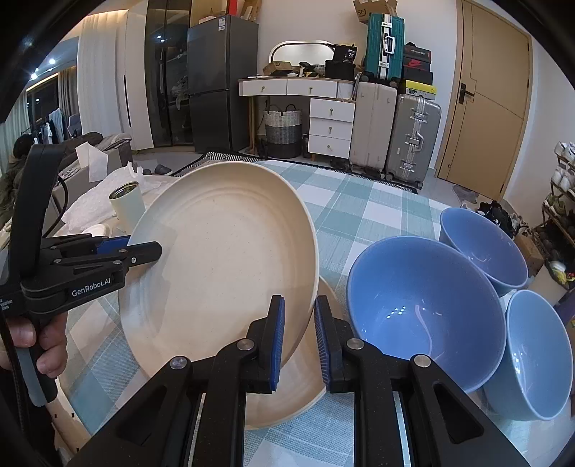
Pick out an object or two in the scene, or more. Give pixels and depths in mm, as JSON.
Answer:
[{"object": "cream plate", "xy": [222, 265], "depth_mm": 165}]

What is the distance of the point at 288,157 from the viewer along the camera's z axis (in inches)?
83.58

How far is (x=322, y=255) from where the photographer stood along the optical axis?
0.36 meters

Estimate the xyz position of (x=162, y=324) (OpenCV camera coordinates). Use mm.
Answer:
(-110, 63, 149)

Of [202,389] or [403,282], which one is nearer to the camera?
[202,389]

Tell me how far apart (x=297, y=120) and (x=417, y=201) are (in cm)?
181.3

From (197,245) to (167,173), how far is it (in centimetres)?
216.4

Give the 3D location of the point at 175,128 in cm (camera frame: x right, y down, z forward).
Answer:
(-164.5, -161.5, 232.9)

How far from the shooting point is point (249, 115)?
6.803ft

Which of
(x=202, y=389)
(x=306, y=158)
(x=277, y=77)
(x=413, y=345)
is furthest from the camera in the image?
(x=306, y=158)

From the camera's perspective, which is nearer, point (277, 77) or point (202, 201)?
point (202, 201)

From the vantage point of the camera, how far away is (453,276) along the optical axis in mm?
229

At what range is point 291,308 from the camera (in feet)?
0.48

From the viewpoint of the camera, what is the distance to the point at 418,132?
4.860 feet

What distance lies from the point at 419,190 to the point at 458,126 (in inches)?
40.81

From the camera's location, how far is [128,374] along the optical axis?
0.604 feet

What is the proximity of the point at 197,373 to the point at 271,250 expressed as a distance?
0.11 metres

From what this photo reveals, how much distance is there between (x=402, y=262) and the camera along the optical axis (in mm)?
251
